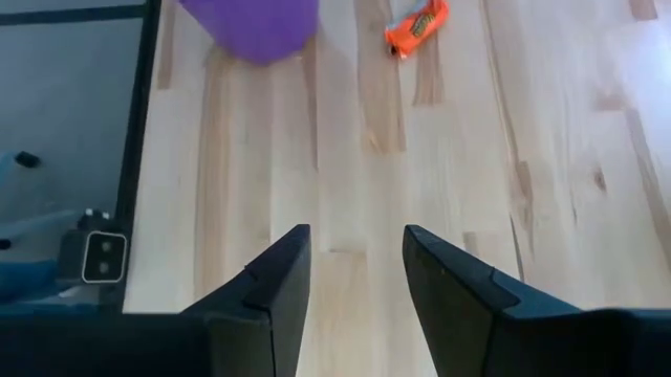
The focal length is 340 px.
how far forward must the claw go to be level with the purple cup
Answer in mm. Reply in plain English.
Answer:
The purple cup: 236 mm.
Where is the purple cup left-right relative to the gripper fingers, and how far in mm? Reply in plain English.
Answer:
Should be 75 mm to the left.
